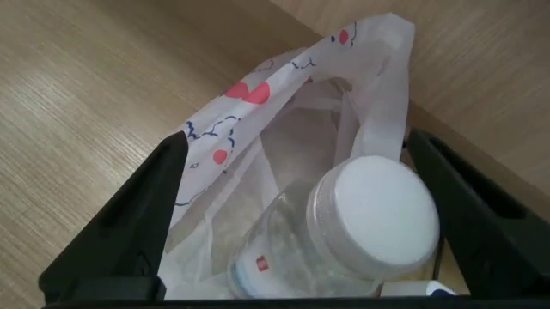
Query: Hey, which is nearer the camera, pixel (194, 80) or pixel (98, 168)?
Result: Pixel (98, 168).
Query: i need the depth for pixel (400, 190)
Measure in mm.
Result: ~88 millimeters.
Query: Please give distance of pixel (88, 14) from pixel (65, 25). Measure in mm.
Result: ~33 millimeters.
